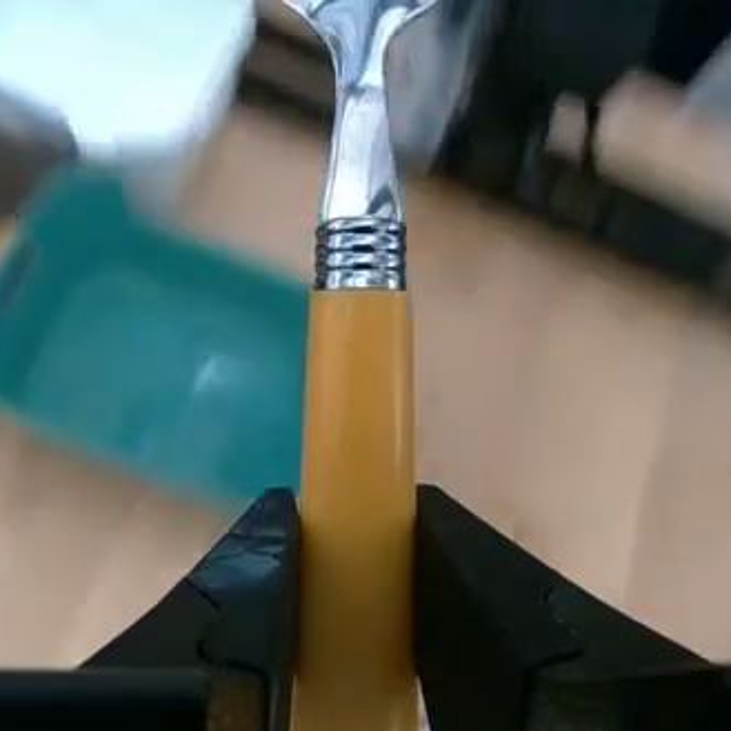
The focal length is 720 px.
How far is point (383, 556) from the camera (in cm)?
8.9
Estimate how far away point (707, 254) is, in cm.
47.7
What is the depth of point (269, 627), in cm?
6.5
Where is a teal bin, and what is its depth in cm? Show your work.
Pixel: (134, 334)
Edges: (97, 456), (216, 247)
Size in pixels = √((216 − 97)² + (456 − 247)²) = 241 px
True size ≈ 13.5 cm
Distance from the camera = focal length × true size ÷ size in pixels = 720 × 13.5 ÷ 241 = 40.3 cm
